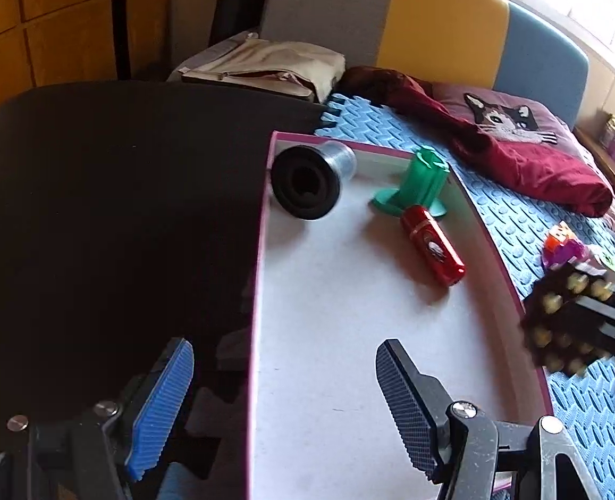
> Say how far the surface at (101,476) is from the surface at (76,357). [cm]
Around 16.7 cm.
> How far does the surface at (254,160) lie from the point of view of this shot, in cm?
Around 33.6 cm.
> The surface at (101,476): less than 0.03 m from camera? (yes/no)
No.
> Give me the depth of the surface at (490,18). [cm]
Around 70.2 cm.
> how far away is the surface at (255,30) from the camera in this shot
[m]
Around 0.887 m.
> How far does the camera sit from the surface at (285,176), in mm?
Around 248 mm.
